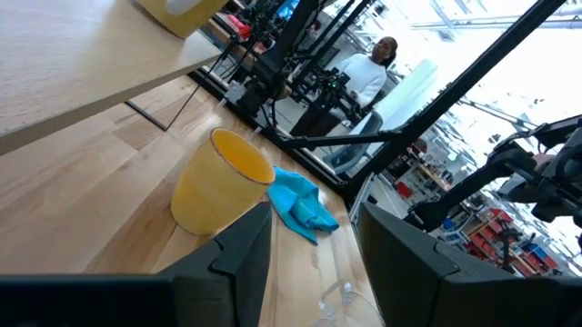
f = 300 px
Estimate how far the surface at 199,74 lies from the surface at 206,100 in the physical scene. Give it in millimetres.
Around 94 millimetres
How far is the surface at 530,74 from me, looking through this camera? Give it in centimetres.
Around 334.2 centimetres
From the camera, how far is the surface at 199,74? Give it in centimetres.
Around 73.4 centimetres
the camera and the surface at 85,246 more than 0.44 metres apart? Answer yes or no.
No
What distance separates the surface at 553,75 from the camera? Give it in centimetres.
Around 312.2 centimetres
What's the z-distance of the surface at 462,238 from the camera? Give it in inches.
Around 149.0 inches
